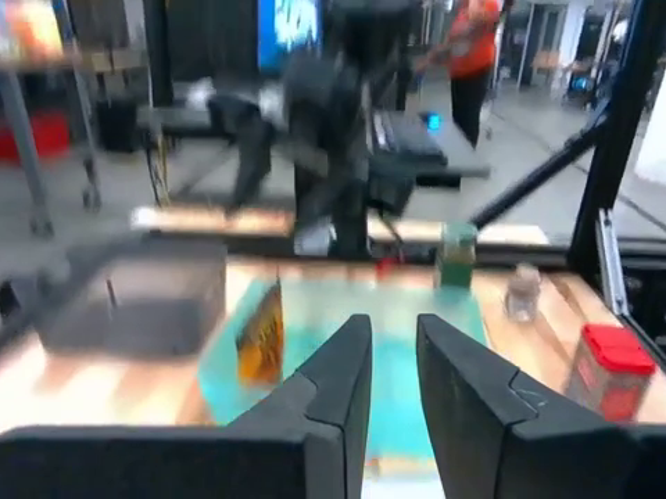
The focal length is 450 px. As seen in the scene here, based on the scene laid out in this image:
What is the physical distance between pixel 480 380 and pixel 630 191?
4.440 meters

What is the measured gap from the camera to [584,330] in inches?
16.36

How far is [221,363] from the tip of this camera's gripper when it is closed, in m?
0.311

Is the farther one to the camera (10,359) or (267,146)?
(10,359)

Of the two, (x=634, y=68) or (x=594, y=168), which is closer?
(x=634, y=68)

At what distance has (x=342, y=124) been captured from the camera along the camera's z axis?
0.354 m

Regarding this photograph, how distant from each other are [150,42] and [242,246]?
0.591m

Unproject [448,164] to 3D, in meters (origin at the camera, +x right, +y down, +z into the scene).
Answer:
(0.259, -0.190, 0.992)

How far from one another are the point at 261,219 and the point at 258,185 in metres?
0.470

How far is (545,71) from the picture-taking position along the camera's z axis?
16.501 ft

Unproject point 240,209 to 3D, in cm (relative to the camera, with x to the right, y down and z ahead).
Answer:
(-7.6, -3.3, 37.6)

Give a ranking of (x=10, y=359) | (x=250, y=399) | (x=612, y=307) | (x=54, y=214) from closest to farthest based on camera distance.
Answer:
(x=250, y=399) < (x=10, y=359) < (x=612, y=307) < (x=54, y=214)

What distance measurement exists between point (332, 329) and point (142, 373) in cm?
21.3

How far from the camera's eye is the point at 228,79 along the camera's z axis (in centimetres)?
119.7

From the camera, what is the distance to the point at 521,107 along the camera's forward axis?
512.9cm

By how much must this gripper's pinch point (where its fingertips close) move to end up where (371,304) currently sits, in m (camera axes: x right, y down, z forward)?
(0.033, 0.049, 0.455)

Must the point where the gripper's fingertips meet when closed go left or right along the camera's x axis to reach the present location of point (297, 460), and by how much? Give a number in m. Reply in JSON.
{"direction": "left", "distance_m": 0.018}

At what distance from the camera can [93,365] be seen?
19.07 inches

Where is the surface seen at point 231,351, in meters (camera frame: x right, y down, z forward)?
(-0.090, 0.090, 0.402)

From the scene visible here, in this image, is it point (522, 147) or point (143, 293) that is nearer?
point (143, 293)

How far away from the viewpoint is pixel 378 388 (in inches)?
17.93

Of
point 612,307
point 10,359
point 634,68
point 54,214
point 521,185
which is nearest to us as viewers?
point 10,359

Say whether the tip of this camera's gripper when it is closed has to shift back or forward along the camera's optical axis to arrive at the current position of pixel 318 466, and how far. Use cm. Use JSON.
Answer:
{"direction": "back", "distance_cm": 6.7}

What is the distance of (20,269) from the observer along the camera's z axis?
2.430 m

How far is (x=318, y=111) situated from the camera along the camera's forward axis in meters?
0.350

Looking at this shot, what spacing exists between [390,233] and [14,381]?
53.4 cm

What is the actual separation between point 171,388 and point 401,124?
1026 millimetres
